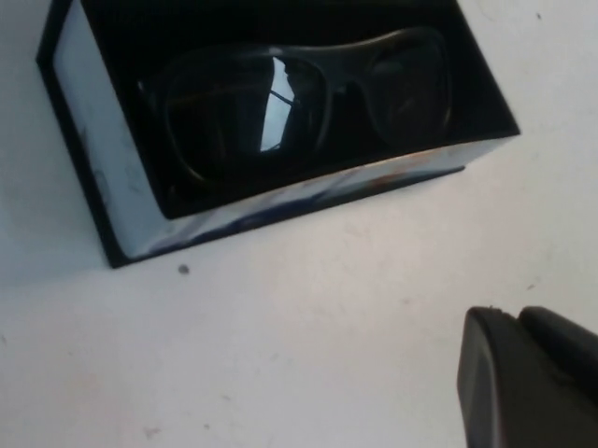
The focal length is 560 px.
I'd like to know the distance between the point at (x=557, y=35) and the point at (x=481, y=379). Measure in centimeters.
36.8 cm
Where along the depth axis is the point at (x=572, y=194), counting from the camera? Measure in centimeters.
32.8 cm
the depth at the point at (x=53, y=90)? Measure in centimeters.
20.2 cm
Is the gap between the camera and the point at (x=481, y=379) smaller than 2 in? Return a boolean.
false
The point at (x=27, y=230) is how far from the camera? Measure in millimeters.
189 mm
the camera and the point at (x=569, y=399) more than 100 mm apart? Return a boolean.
false
